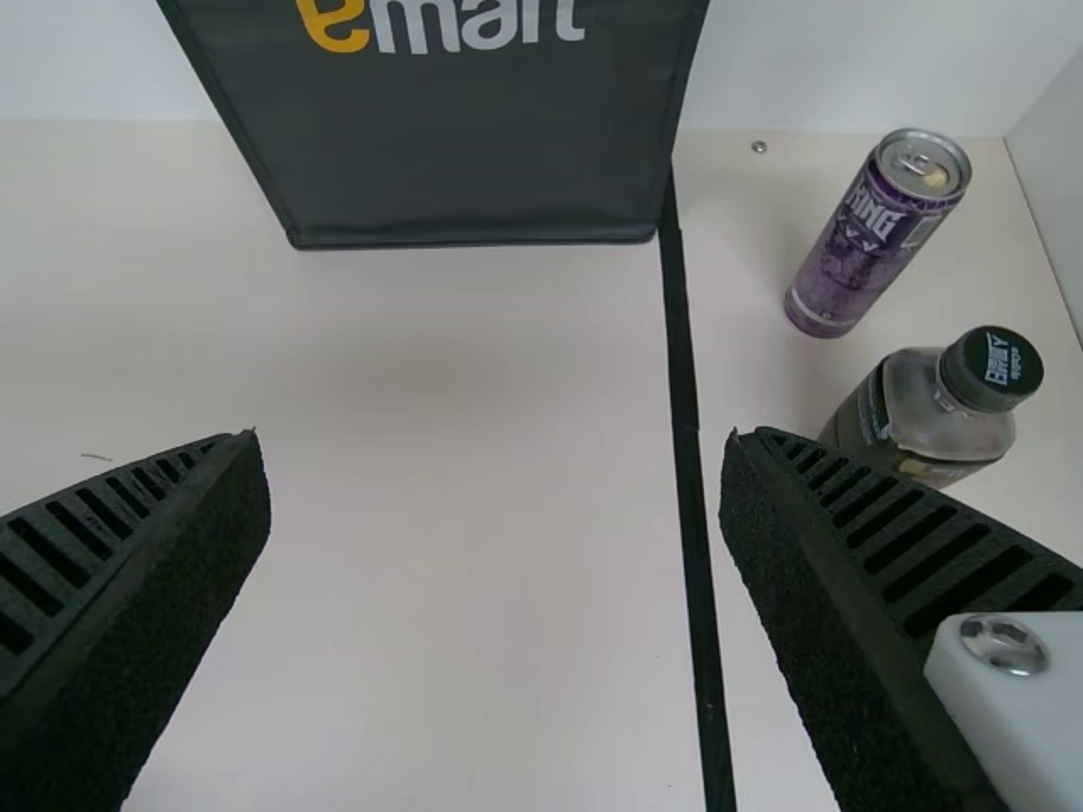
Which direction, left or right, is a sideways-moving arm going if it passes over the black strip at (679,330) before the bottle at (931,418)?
right
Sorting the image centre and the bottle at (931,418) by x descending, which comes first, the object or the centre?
the object
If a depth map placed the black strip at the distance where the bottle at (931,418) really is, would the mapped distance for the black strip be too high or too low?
too low
